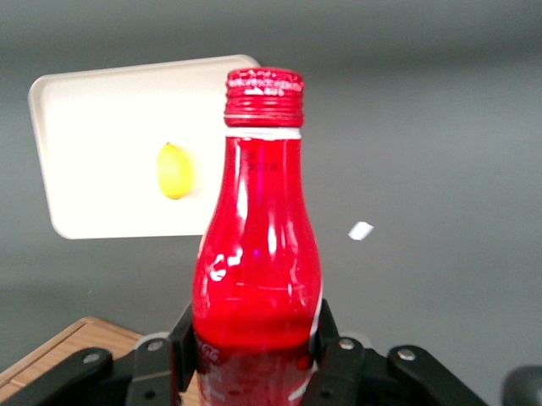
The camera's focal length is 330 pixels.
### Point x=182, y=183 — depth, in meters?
Approximately 0.470m.

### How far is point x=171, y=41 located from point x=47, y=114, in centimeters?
Approximately 23.9cm.

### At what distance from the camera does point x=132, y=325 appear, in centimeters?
Approximately 57.4cm.

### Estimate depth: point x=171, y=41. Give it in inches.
Approximately 18.8in.

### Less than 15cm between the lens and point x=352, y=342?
Yes.

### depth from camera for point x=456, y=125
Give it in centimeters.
Approximately 45.4cm.

